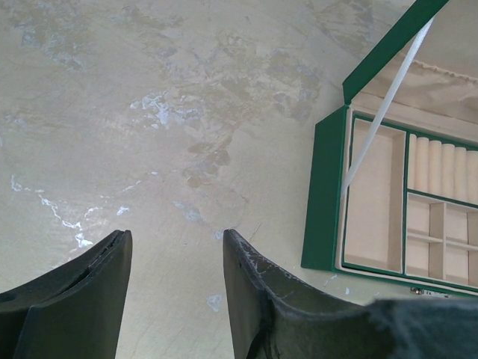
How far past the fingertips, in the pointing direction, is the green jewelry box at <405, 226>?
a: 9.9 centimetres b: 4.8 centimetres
a

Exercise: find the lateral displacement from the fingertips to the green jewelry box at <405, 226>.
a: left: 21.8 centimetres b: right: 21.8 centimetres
b

